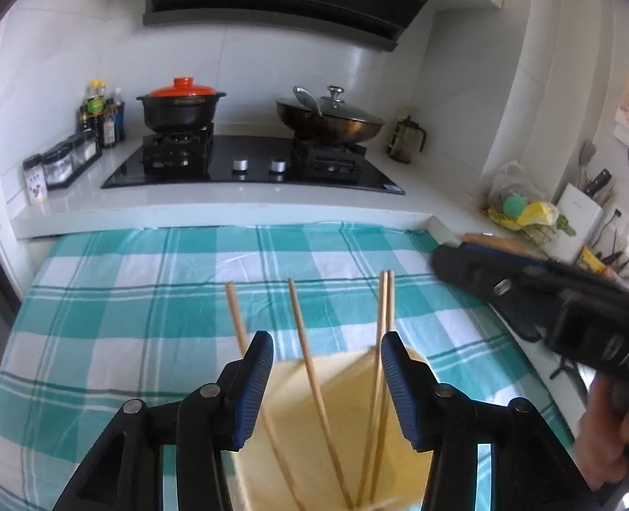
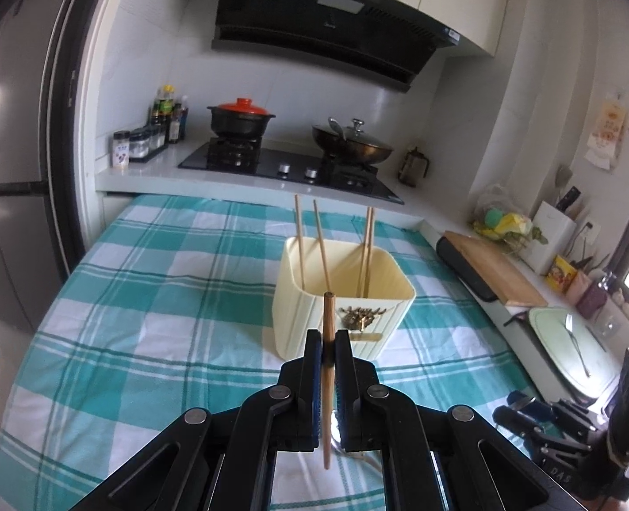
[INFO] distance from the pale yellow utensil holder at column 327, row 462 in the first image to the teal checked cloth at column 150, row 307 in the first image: 12 inches
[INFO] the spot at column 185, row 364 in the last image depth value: 12 inches
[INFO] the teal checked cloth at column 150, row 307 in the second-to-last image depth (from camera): 13 inches
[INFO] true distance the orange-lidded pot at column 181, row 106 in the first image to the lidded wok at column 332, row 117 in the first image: 14 inches
